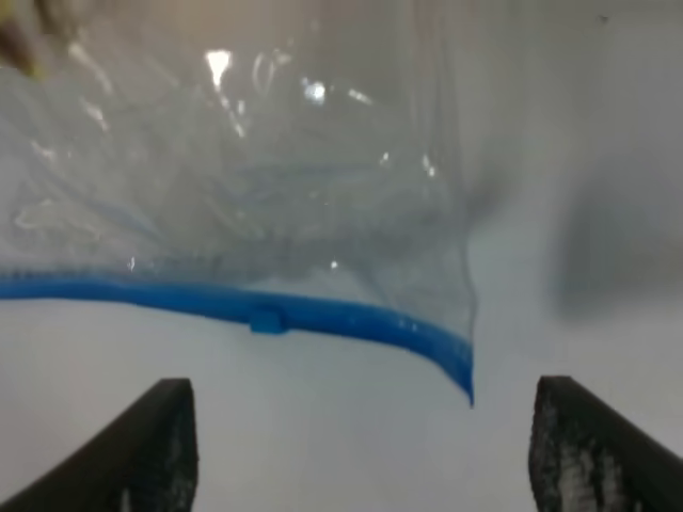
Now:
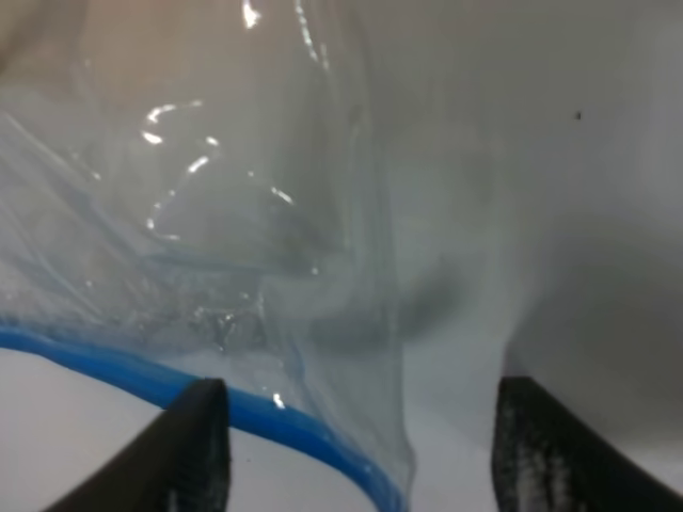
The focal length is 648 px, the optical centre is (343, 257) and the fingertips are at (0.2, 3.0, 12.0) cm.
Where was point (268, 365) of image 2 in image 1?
[340, 273]
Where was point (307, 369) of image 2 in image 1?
[377, 266]
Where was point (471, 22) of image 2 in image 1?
out of view
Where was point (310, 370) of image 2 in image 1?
[379, 267]
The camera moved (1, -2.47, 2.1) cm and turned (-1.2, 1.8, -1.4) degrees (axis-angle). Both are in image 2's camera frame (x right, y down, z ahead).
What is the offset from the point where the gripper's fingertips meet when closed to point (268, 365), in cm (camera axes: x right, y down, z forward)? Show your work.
Match in image 1: (340, 273)
Lens distortion: small
With the camera's turn undone = (340, 273) rotated by (1.2, -1.8, 1.4) degrees = (319, 259)
Shift in y = 259 − 365 = -106 px
Pixels from centre = 259 − 257 = 2 px
Depth = (focal length × move down − pixels from centre × move ahead) ÷ shift = (648 × (-2.47) − 2 × 2.1) ÷ (-106) = (-1600.56 − 4.2) ÷ (-106) = -1604.76 ÷ (-106) = 15.1 cm
Right of the camera = (x − centre x) × depth ÷ focal length = (268 − 343) × 15.1 ÷ 648 = -1.7 cm
Down from the camera = (y − centre y) × depth ÷ focal length = (365 − 257) × 15.1 ÷ 648 = 2.5 cm
Offset = (right, down, depth) − fingertips = (-1.7, 2.5, 15.1) − (0.2, 3.0, 12.0) = (-1.9, -0.5, 3.1) cm
Between the fingers? no
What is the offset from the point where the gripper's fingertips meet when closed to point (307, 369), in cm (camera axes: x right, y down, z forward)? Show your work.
Match in image 1: (377, 266)
Lens distortion: small
With the camera's turn undone = (377, 266) rotated by (1.2, -1.8, 1.4) degrees = (357, 253)
Shift in y = 253 − 369 = -116 px
Pixels from centre = 253 − 257 = -4 px
Depth = (focal length × move down − pixels from centre × move ahead) ÷ shift = (648 × (-2.47) − (-4) × 2.1) ÷ (-116) = (-1600.56 − (-8.4)) ÷ (-116) = -1592.16 ÷ (-116) = 13.7 cm
Right of the camera = (x − centre x) × depth ÷ focal length = (307 − 343) × 13.7 ÷ 648 = -0.8 cm
Down from the camera = (y − centre y) × depth ÷ focal length = (369 − 257) × 13.7 ÷ 648 = 2.4 cm
Offset = (right, down, depth) − fingertips = (-0.8, 2.4, 13.7) − (0.2, 3.0, 12.0) = (-1.0, -0.6, 1.7) cm
Between the fingers? no
